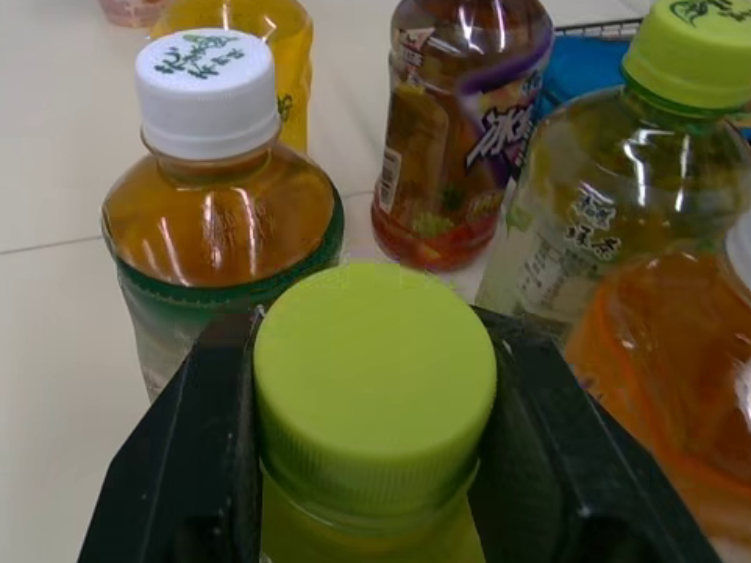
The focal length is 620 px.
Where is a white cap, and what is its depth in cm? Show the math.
Pixel: (203, 80)
Opposite edges: (141, 100), (274, 87)
Size in the image = √((274 - 141)² + (100 - 87)²) = 134 px
Real size ≈ 2.8 cm
Depth = focal length × real size / size in the image = 620 × 2.8 / 134 = 13.0 cm
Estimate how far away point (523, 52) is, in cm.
22.0
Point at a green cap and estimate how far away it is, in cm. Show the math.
Pixel: (378, 371)
Opposite edges: (375, 262), (375, 518)
Size in the image = 518 - 262 = 256 px
Real size ≈ 3.3 cm
Depth = focal length × real size / size in the image = 620 × 3.3 / 256 = 8.0 cm
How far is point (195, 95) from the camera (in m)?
0.123
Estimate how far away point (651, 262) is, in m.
0.136
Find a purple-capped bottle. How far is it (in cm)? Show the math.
Pixel: (472, 33)
Opposite edges: (391, 72), (538, 88)
Size in the image = √((538 - 391)² + (88 - 72)²) = 148 px
Real size ≈ 5.6 cm
Depth = focal length × real size / size in the image = 620 × 5.6 / 148 = 23.5 cm
